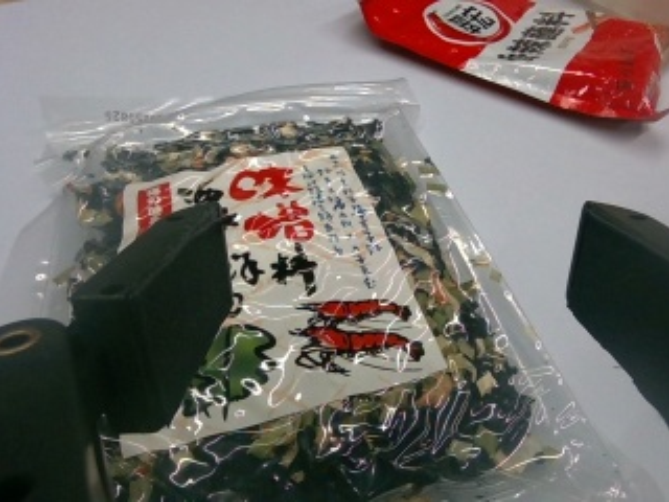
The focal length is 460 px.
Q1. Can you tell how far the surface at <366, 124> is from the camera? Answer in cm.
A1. Depth: 23.7 centimeters.

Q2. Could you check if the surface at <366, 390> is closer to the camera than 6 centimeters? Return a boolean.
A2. false

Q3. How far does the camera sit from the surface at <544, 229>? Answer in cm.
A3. About 20.4 centimeters.

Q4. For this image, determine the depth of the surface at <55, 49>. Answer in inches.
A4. I'd say 11.8 inches.

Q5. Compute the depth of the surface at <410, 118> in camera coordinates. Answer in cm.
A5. That's 25.3 centimeters.

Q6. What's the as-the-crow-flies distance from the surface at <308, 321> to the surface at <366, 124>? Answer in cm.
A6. Somewhere around 12.3 centimeters.

